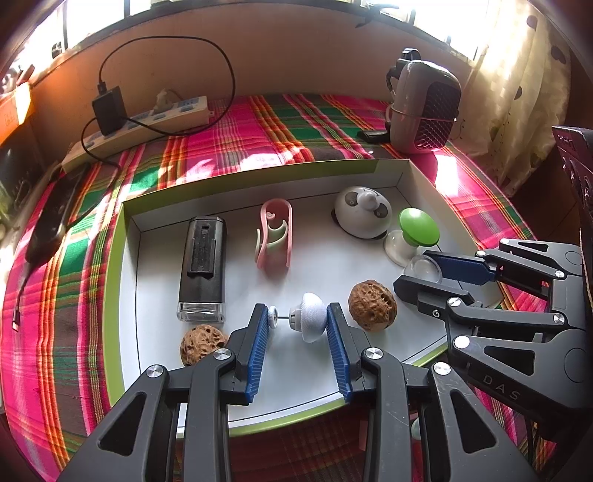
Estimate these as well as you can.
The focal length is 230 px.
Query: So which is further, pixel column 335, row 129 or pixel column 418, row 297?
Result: Pixel column 335, row 129.
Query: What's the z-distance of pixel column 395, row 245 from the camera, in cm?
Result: 15.9 centimeters.
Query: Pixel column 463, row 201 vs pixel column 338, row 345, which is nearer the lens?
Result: Pixel column 338, row 345.
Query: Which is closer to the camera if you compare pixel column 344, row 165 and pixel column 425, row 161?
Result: Pixel column 344, row 165.
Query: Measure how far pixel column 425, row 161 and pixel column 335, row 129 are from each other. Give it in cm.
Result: 13.2 centimeters.
